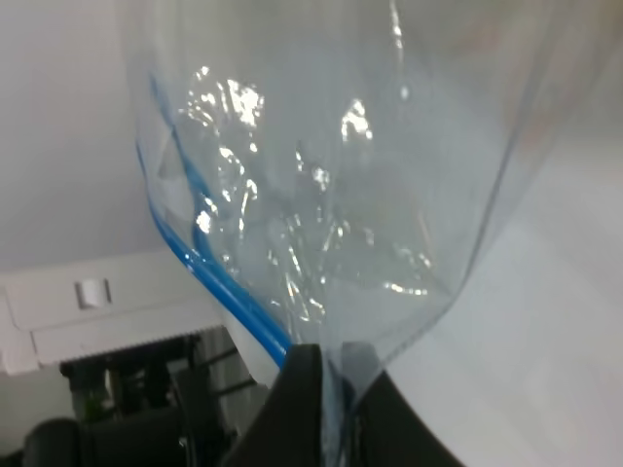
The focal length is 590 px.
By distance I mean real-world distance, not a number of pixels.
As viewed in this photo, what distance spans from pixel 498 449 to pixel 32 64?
0.74 metres

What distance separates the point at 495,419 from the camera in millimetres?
189

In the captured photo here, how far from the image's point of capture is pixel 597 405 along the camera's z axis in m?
0.09

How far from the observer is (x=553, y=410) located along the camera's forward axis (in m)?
0.10

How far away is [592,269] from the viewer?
5.75 inches

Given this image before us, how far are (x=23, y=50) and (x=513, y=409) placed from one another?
0.78m

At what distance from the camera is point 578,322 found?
0.15m

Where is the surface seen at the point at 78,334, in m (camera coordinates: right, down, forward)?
(-0.588, 0.251, 1.496)

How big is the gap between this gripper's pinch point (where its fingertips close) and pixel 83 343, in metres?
1.53

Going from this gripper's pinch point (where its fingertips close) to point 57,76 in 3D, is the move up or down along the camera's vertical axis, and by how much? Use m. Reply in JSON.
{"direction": "up", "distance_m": 0.231}

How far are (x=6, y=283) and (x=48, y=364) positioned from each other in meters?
0.27

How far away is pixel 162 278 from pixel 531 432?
4.610 ft

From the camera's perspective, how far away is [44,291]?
1.41 meters

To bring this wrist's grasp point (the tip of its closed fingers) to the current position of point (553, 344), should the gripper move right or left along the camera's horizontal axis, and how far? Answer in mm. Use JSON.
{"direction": "right", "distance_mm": 62}

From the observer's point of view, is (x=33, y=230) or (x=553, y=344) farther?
(x=33, y=230)

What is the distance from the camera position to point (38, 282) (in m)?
1.39

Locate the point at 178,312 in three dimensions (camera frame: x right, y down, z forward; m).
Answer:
(-0.343, 0.200, 1.511)

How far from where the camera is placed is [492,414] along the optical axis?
19.1 cm

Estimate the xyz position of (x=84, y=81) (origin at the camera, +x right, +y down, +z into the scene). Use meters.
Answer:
(-0.297, -0.198, 0.776)

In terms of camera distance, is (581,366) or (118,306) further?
(118,306)

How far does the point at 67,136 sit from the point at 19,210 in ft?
0.53

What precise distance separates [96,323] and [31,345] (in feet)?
0.62

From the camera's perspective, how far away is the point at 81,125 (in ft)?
2.69

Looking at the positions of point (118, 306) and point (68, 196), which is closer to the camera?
point (68, 196)

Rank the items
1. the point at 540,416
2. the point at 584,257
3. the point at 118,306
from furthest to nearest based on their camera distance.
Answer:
the point at 118,306
the point at 584,257
the point at 540,416

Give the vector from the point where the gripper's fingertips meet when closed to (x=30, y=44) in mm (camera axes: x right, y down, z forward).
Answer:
(-346, -261, 607)

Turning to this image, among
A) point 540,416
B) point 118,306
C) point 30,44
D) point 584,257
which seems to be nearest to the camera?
point 540,416
